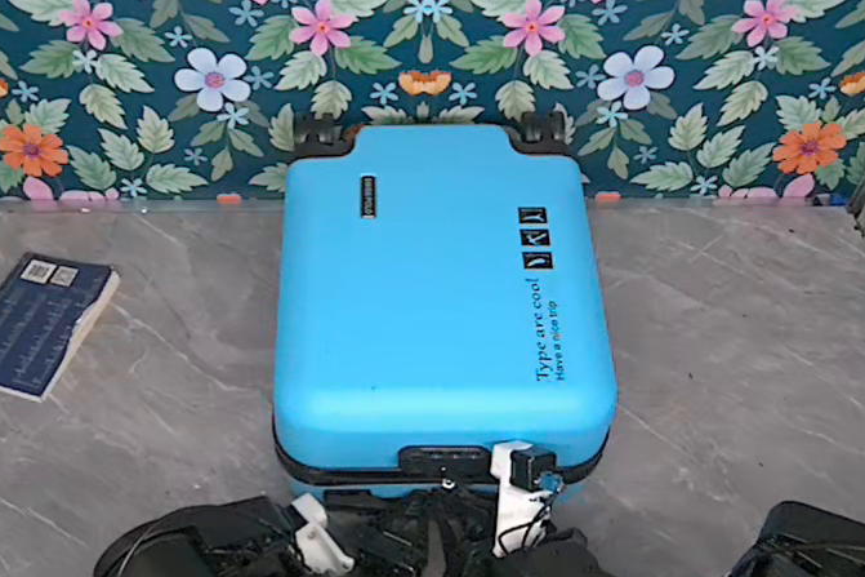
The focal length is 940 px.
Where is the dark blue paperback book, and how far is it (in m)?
(18, 345), 1.075 m
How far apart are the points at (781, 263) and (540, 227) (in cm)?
42.9
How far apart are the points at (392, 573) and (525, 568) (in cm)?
15.1
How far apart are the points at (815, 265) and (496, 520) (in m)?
0.632
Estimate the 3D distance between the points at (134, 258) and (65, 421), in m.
0.232
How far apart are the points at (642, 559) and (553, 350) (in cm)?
25.9
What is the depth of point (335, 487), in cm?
88.3
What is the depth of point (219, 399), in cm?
104.4
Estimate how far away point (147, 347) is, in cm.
108.3
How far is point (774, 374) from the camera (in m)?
1.065
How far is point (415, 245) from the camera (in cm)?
89.6
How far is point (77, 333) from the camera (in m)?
1.084
